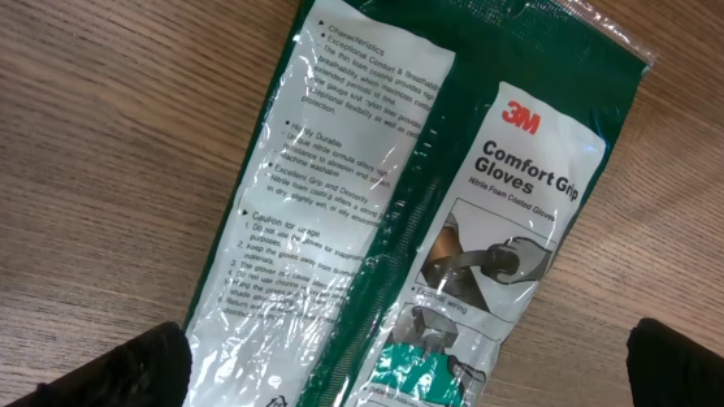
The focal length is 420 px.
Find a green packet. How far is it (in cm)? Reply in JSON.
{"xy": [458, 76], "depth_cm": 15.2}
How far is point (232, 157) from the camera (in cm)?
15.2
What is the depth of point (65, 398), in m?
0.061
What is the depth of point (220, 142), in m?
0.150
